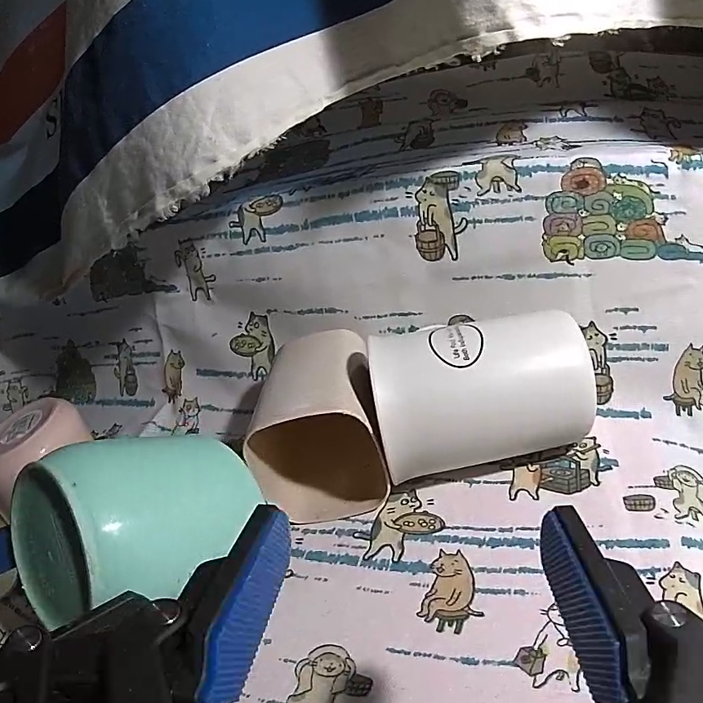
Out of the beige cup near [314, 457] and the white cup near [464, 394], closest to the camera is the white cup.
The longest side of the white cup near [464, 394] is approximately 4.2 inches.
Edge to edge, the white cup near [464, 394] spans 2.8 inches.
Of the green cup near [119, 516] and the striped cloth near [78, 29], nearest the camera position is the green cup.
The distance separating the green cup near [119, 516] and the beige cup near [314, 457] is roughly 5.9 inches.
